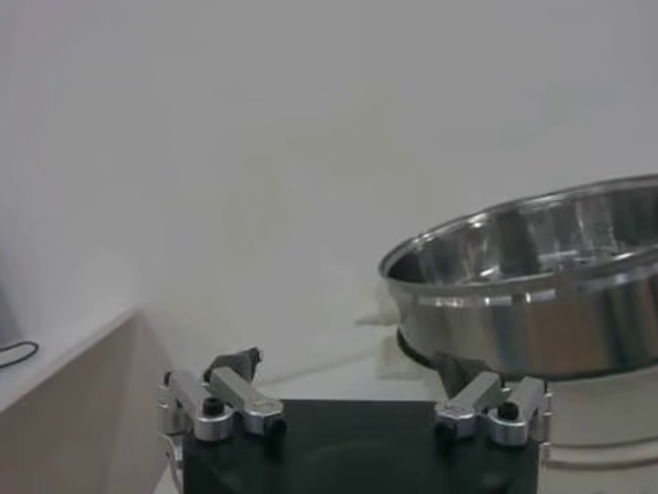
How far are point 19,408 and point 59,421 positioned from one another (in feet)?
0.239

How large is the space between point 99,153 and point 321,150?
1.174 ft

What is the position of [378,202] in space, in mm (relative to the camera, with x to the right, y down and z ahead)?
(79, -71, 713)

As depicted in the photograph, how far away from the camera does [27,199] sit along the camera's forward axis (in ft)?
2.411

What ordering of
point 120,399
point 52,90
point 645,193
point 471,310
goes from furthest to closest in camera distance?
point 120,399
point 52,90
point 645,193
point 471,310

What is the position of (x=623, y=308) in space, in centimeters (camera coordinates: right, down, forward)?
(18.8, 3.9, 28.2)

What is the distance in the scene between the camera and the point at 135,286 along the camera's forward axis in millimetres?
759

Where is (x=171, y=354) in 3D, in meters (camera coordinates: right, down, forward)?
(-0.276, 0.188, 0.784)

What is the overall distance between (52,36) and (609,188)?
80.7cm

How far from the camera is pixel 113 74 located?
0.695 meters

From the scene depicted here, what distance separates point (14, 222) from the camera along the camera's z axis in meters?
0.743

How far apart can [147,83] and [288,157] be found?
248mm

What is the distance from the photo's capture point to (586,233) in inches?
19.67

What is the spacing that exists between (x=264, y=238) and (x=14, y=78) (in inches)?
18.37

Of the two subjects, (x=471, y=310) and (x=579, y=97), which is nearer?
(x=471, y=310)

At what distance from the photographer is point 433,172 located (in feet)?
2.287

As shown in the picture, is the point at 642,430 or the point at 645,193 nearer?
the point at 642,430

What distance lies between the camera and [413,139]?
0.690 m

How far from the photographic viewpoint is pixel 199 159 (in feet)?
2.344

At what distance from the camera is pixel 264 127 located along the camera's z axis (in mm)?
700

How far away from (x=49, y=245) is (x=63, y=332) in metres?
0.156

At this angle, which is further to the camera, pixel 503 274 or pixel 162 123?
pixel 162 123

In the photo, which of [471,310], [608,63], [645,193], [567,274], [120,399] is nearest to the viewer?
[567,274]
